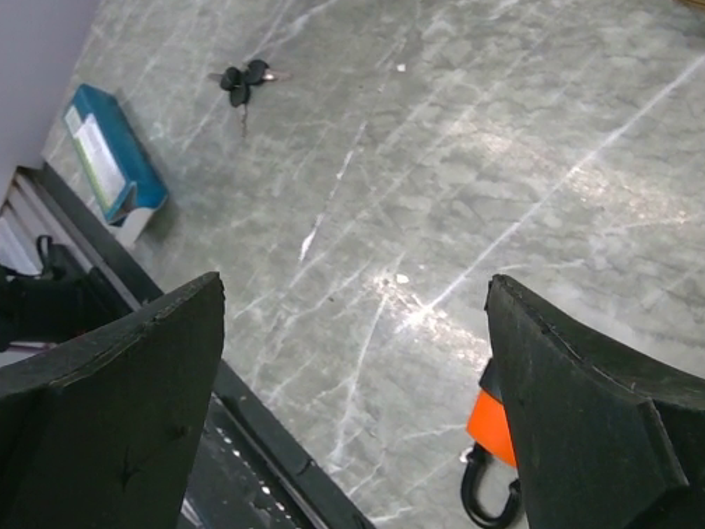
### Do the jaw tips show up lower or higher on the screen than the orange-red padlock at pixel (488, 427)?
higher

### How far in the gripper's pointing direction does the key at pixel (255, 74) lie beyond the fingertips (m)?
0.31

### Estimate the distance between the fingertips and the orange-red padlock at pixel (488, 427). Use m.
0.16

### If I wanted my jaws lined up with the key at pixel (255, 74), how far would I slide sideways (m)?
0.10 to the left

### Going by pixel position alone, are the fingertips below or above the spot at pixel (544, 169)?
below

